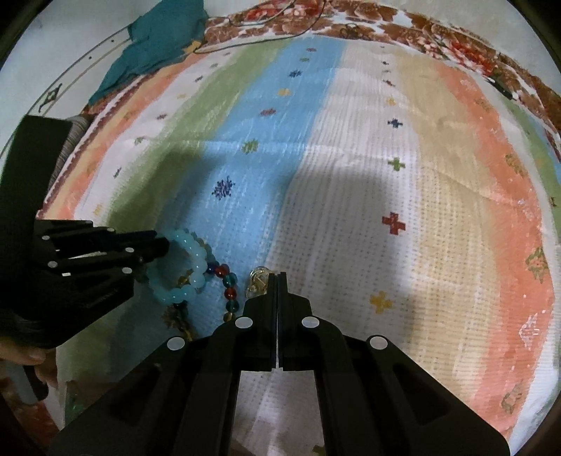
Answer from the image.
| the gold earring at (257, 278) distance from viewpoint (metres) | 0.14 |
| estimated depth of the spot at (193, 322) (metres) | 0.14 |
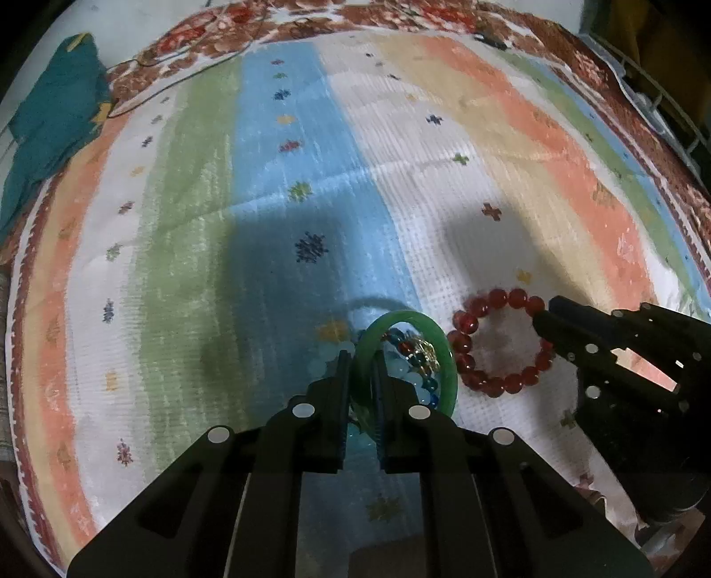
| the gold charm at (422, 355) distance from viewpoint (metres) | 0.16 |
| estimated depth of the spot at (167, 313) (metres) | 0.16 |
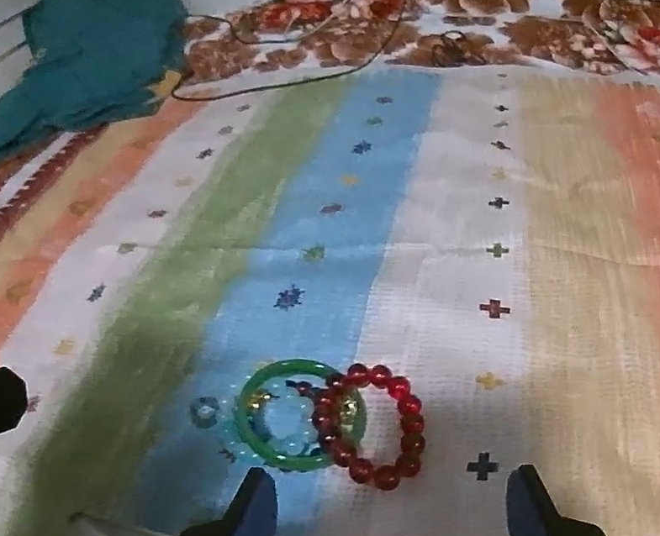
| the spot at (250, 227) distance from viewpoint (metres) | 0.45 |
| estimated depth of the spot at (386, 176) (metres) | 0.47 |
